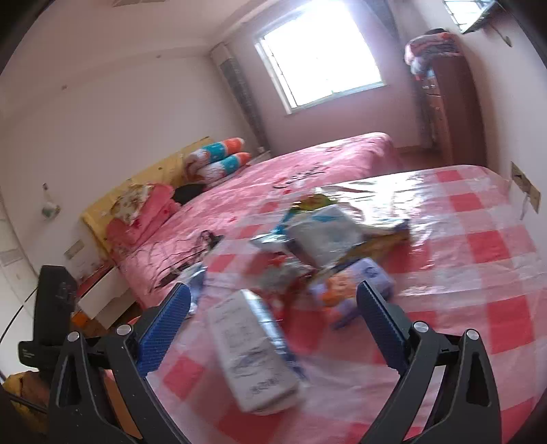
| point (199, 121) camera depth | 2.5 m |
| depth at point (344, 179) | 0.8 m |
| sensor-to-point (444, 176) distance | 0.3 m |
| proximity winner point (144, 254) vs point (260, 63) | point (144, 254) |
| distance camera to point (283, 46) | 2.1 m |
